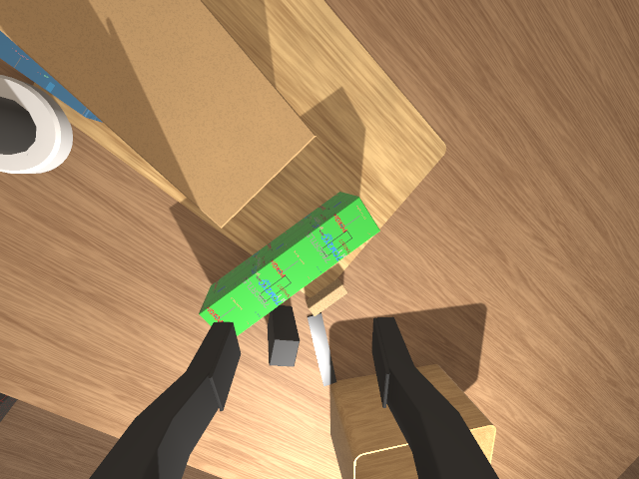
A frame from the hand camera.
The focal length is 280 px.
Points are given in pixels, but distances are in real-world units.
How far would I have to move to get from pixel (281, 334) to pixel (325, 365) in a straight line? 14.6 centimetres
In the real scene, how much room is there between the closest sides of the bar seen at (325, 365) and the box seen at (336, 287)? 1.0 centimetres
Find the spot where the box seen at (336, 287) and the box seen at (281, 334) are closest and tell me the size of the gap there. 2.0 centimetres
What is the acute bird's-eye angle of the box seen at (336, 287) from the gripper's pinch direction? 31 degrees
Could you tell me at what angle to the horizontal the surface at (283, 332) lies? 90 degrees
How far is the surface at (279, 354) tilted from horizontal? 0 degrees
